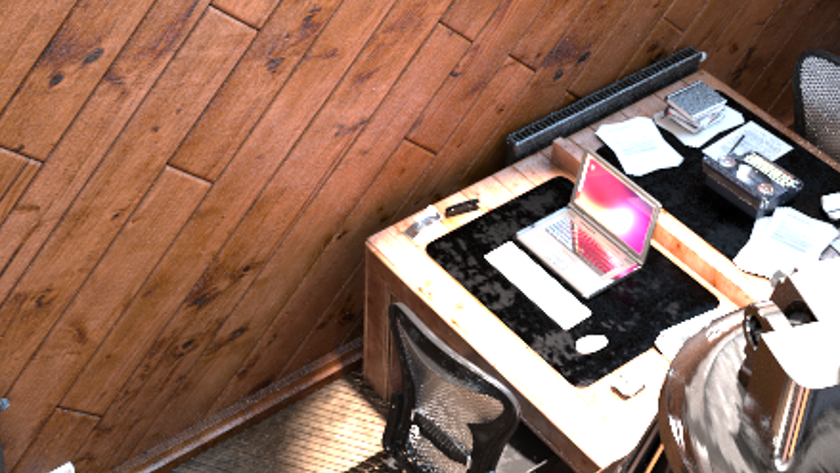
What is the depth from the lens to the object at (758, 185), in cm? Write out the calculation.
Opposite edges: (706, 154), (780, 206)
Physical span across the view ≈ 33.9 cm
Span in pixels = √((780 - 706)² + (206 - 154)²) = 90 px
Focal length ≈ 1700 px
Depth = focal length × physical span / span in pixels = 1700 × 33.9 / 90 = 640.3 cm
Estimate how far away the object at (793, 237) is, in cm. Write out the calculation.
Opposite edges: (750, 236), (837, 236)
Physical span across the view ≈ 31.6 cm
Span in pixels = 837 - 750 = 87 px
Depth = focal length × physical span / span in pixels = 1700 × 31.6 / 87 = 617.5 cm
